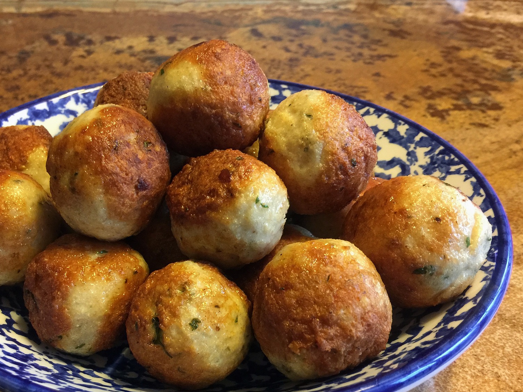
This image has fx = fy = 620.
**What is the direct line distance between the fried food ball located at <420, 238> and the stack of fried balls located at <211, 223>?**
0.07 m

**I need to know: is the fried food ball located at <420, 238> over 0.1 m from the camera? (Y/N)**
Y

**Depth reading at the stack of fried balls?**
0.21 m

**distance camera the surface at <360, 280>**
0.19 m

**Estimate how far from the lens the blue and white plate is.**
0.22 m

